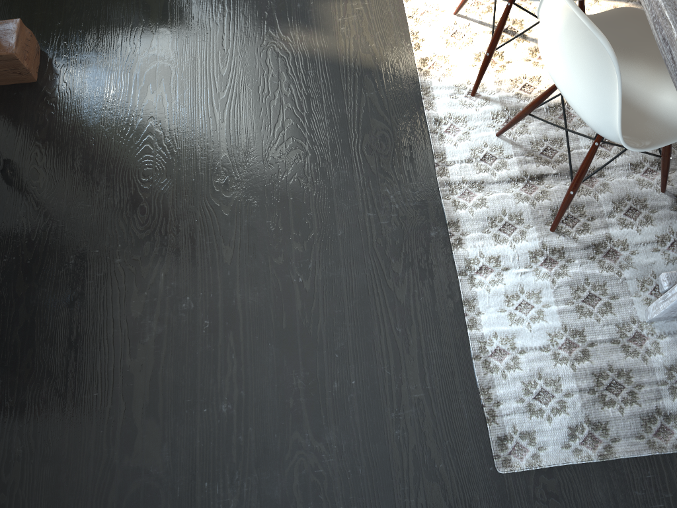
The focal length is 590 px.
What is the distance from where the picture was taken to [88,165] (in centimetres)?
207

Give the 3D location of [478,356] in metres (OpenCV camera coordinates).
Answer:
(0.41, 0.30, 1.70)

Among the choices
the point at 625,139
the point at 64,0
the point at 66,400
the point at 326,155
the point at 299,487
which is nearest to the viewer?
the point at 625,139

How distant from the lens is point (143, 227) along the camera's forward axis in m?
1.95

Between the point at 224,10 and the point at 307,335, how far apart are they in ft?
4.54

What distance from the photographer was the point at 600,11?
2195 millimetres

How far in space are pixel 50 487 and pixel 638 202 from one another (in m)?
1.95

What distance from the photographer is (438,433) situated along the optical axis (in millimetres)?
1628

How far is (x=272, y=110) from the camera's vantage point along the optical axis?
2.11 m

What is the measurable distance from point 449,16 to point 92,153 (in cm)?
142

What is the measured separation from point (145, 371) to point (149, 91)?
1.06 metres

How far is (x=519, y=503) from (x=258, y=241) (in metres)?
1.07

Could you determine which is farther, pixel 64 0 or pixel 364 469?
pixel 64 0

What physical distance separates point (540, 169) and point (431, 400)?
33.4 inches

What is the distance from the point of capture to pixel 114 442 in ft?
5.49

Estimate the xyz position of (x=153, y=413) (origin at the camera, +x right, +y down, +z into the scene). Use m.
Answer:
(-0.54, 0.46, 1.70)

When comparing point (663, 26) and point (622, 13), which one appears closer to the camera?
point (663, 26)

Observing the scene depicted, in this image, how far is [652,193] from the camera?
1.88 metres

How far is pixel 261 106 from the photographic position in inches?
83.6

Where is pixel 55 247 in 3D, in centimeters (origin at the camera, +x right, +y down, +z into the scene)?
(-94, -2, 194)

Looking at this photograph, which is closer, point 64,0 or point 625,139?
point 625,139

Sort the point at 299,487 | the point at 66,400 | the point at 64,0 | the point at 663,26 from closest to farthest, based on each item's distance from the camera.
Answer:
the point at 663,26 → the point at 299,487 → the point at 66,400 → the point at 64,0

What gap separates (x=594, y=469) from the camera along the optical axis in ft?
5.14
